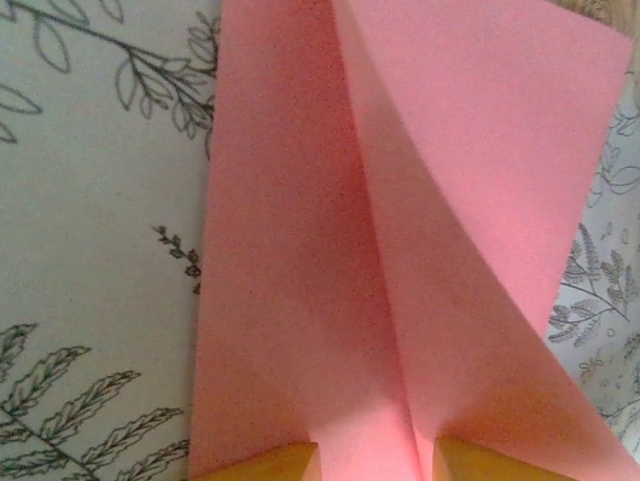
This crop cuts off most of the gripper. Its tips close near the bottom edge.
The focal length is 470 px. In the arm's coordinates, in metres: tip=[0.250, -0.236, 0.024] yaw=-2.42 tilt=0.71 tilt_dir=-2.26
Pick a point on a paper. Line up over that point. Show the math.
Paper: at (362, 331)
Spot straight below the gripper: (352, 443)
Offset right in the picture: about 0.003 m
Offset up in the picture: about 0.026 m
Picture right, in the arm's axes = (cos(yaw), sin(yaw)) = (cos(-2.42), sin(-2.42)) = (-0.751, -0.661)
Picture up, in the arm's axes = (-sin(yaw), cos(yaw)) = (0.661, -0.751)
Move = offset right * picture right + offset up * picture up = 0.003 * (-0.751, -0.661) + 0.026 * (0.661, -0.751) = (0.015, -0.022) m
New position = tip + move = (0.250, -0.236) + (0.015, -0.022) = (0.265, -0.258) m
Distance to move = sqrt(0.015^2 + (-0.022)^2) = 0.027 m
Lined up before moving (within 0.02 m)? 0.027 >= 0.02, so no
